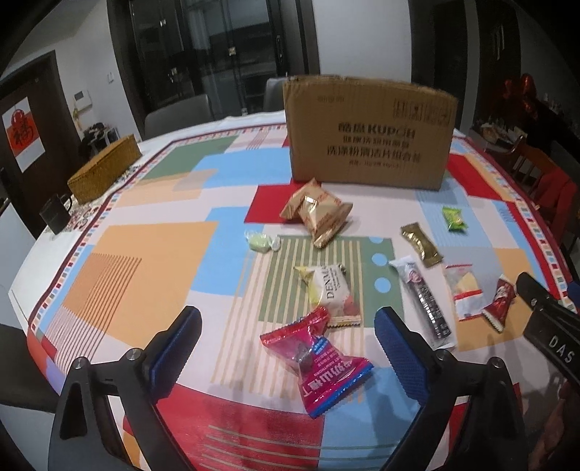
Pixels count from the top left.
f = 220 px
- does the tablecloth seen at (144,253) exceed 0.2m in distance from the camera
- Yep
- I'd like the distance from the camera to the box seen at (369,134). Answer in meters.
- Close to 0.245m.
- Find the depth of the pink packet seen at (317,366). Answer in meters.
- About 0.136m.
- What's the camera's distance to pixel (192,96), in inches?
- Close to 54.4in.
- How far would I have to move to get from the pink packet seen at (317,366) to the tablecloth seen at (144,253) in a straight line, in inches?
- Just about 10.6in.
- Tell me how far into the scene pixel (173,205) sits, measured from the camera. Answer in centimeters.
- I'd say 34.0cm.
